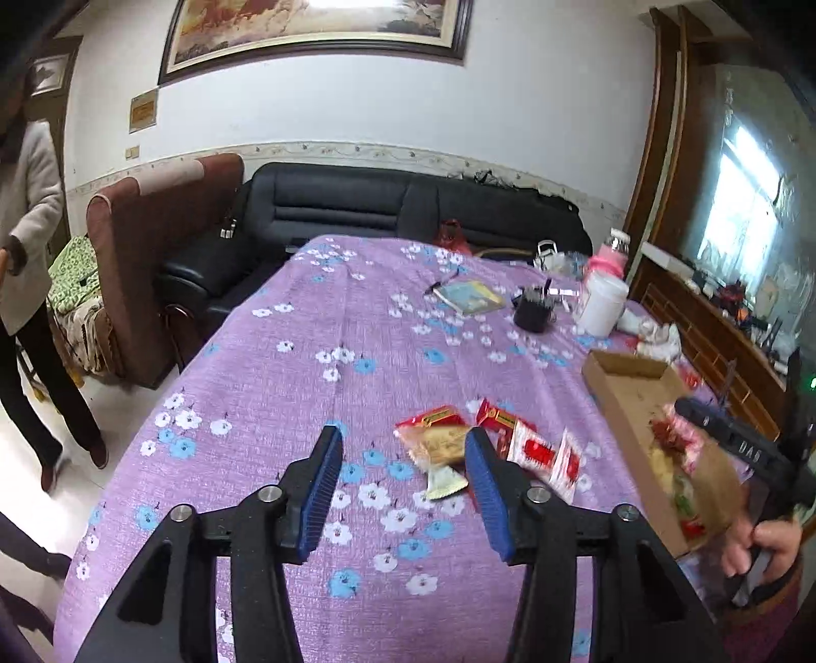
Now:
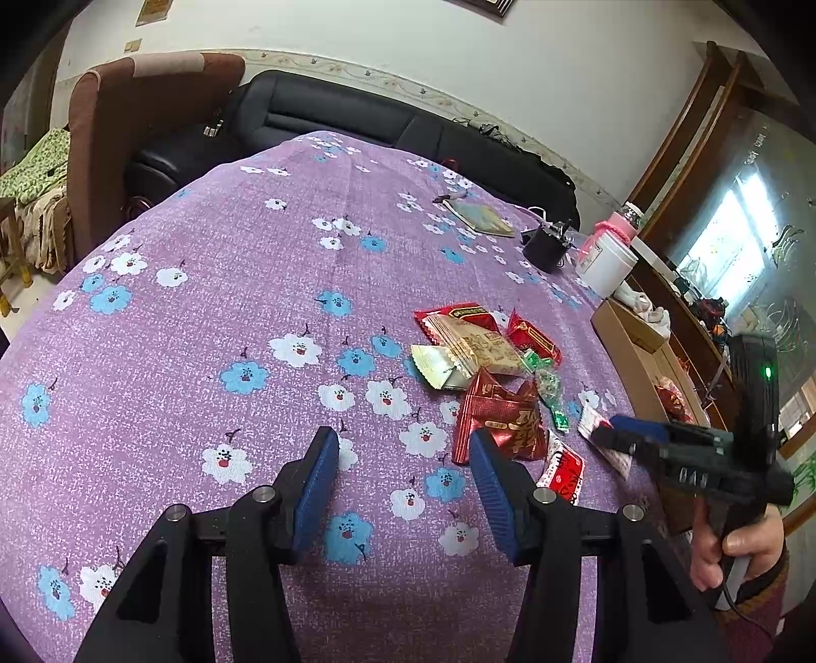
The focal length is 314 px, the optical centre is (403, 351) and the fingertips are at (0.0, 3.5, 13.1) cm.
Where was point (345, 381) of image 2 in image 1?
[344, 487]
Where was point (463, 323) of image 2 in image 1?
[430, 427]
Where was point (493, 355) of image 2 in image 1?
[449, 450]
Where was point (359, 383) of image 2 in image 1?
[353, 488]
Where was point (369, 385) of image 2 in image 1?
[360, 488]
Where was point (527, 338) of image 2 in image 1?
[495, 423]
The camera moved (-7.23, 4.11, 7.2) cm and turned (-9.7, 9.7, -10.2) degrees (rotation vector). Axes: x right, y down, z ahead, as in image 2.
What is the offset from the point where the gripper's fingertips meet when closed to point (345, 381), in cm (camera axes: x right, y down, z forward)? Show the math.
Match in image 1: (344, 487)
Lens distortion: too large to triangulate
Depth: about 16.4 cm
Right of the camera = (x - centre x) * depth / focal length = (345 - 403) * 16.4 / 314 = -3.0 cm
Down from the camera = (y - centre y) * depth / focal length = (381 - 351) * 16.4 / 314 = 1.6 cm
Offset = (right, down, depth) - fingertips = (-3.0, 1.6, 16.4) - (0.0, 3.5, 13.1) = (-3.0, -1.9, 3.3) cm
If I closed now, would that point be between the fingertips? no
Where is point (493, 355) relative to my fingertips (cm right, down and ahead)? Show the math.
Match in image 1: (449, 450)
Lens distortion: small
Corrected for the turn = (449, 450) rotated by (9.7, -9.7, 10.2) degrees = (382, 395)
Disparity in x = 382 - 493 = -111 px
Pixels from centre = 382 - 403 = -21 px
Depth = (focal length * move right - pixels from centre * move ahead) / disparity = (314 * (-7.23) - (-21) * 7.2) / (-111) = (-2270.22 - (-151.2)) / (-111) = -2119.02 / (-111) = 19.1 cm
Right of the camera: about 5.7 cm
Down from the camera: about 0.2 cm
Offset = (right, down, depth) - fingertips = (5.7, 0.2, 19.1) - (0.0, 3.5, 13.1) = (5.7, -3.3, 6.0) cm
If I closed now, would that point be between the fingertips? no
